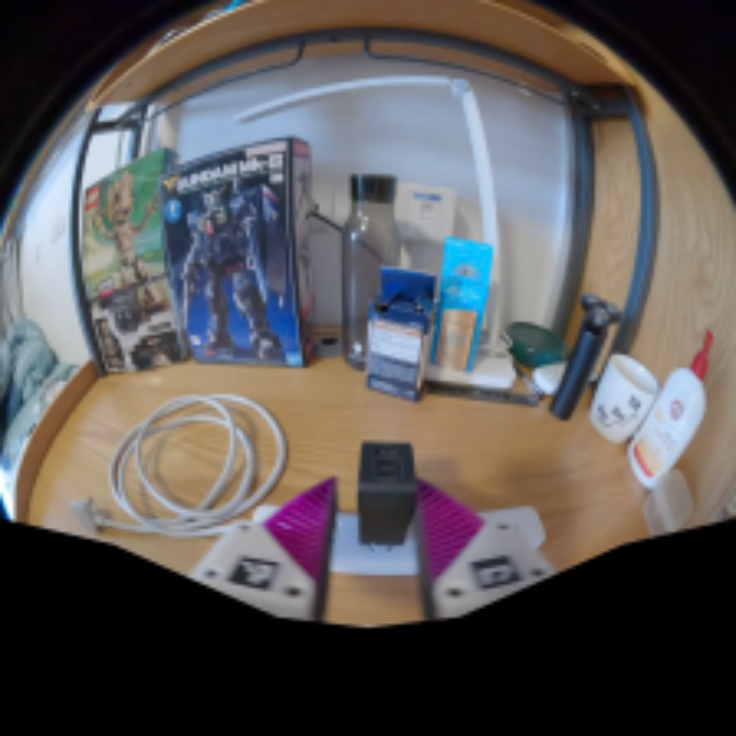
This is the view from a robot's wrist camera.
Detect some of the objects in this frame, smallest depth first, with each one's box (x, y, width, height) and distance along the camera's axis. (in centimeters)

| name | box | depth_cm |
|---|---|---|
| white coiled cable | [72, 394, 214, 145] | 18.4 |
| black electric shaver | [549, 296, 72, 125] | 22.7 |
| Gundam model kit box | [161, 138, 154, 230] | 27.1 |
| dark blue small box | [368, 266, 69, 135] | 29.0 |
| light blue box | [430, 237, 63, 134] | 30.0 |
| grey transparent bottle | [342, 174, 59, 197] | 30.4 |
| white desk lamp | [233, 76, 283, 312] | 35.8 |
| green bowl | [506, 322, 59, 46] | 39.7 |

